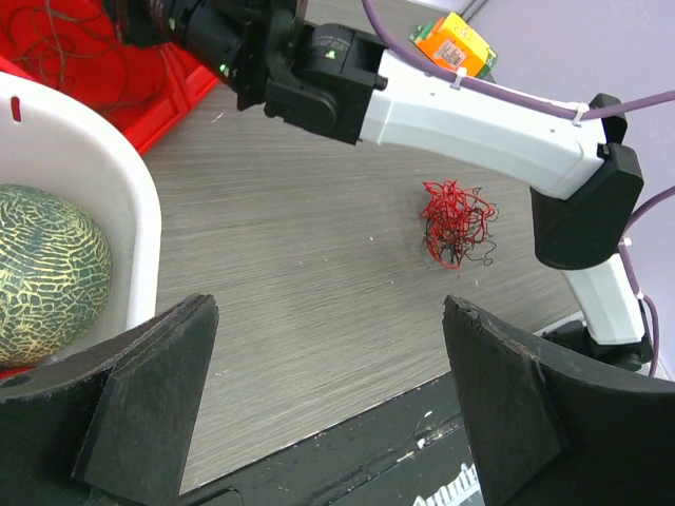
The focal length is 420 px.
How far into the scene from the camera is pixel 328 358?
1.439 ft

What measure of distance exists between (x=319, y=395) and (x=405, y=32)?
28.06 inches

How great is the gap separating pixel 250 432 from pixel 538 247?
1.011ft

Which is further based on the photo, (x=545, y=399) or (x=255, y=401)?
(x=255, y=401)

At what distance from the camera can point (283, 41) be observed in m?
0.284

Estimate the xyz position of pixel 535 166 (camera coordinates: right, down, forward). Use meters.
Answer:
(0.153, -0.069, 0.319)

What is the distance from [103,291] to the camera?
11.06 inches

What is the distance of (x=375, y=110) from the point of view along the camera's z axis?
0.304m

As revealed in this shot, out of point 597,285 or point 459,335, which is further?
point 597,285

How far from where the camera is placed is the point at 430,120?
306mm

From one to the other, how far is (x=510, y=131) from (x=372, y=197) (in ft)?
0.919

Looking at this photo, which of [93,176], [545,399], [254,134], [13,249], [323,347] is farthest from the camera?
[254,134]

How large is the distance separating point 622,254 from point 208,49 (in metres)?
0.448

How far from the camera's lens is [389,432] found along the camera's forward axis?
0.440m

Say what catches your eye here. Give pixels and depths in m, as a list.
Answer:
- netted melon [47,274]: 0.240 m

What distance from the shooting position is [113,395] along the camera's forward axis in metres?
0.080

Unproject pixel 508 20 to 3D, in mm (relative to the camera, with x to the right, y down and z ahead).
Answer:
(383, -528, 921)

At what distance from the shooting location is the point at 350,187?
21.83 inches
